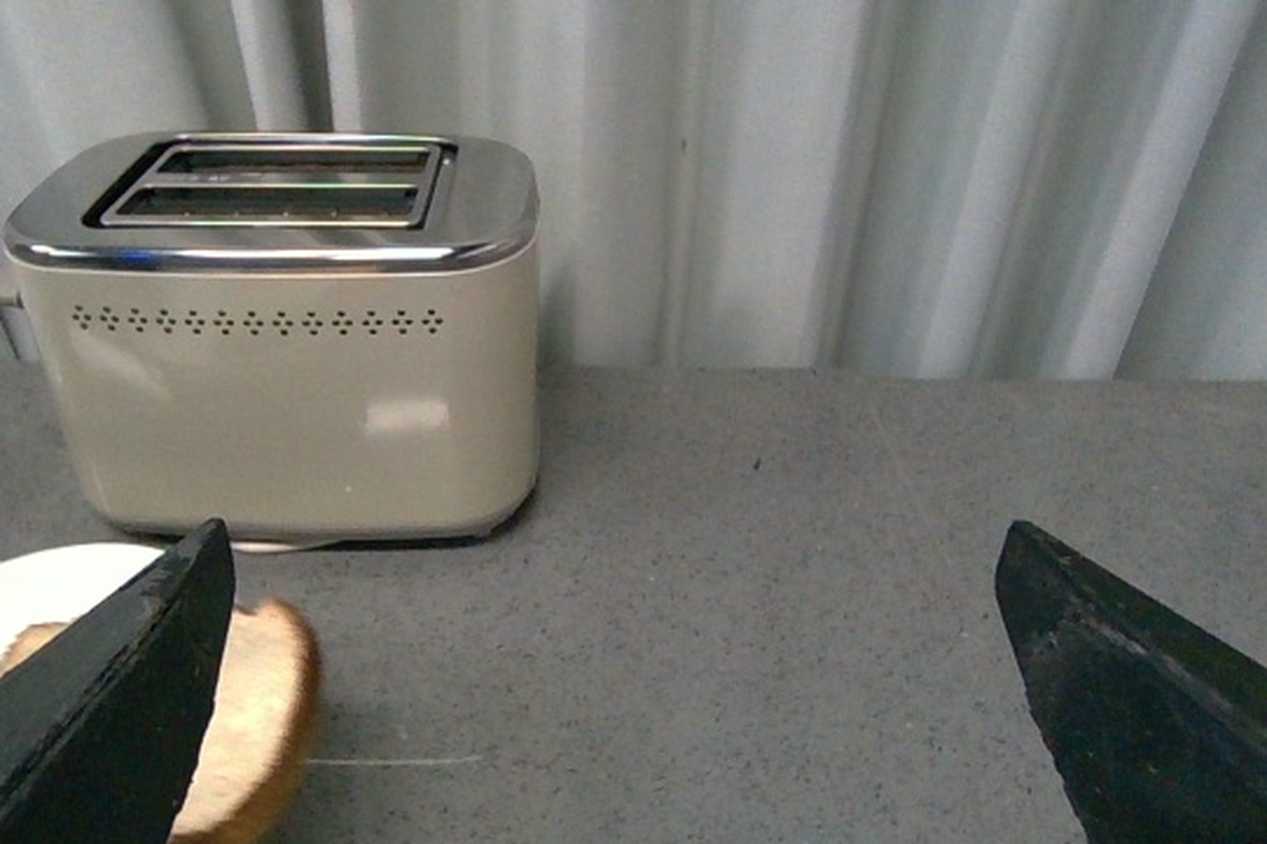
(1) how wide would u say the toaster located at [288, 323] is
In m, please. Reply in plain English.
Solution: The width of the toaster located at [288, 323] is 0.236m.
